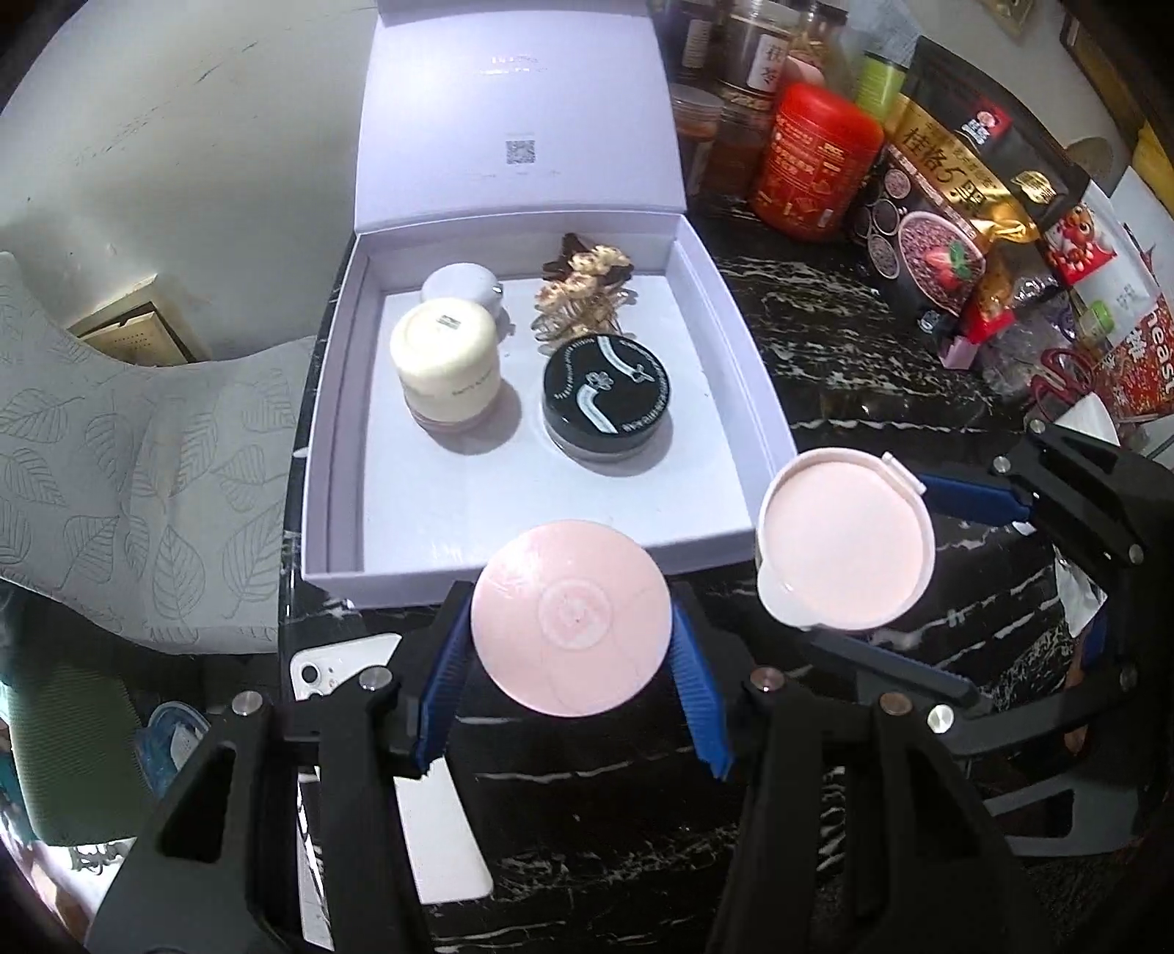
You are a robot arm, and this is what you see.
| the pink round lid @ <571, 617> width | 4.9 cm |
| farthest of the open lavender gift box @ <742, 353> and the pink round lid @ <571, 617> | the open lavender gift box |
